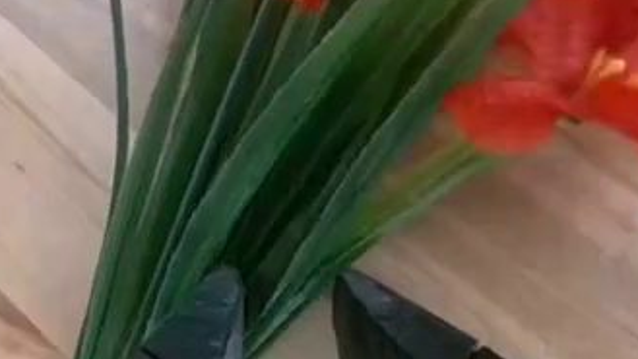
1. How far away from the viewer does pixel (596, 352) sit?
4.0 inches
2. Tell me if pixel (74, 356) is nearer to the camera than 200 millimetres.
yep
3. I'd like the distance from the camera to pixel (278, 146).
4.0 inches
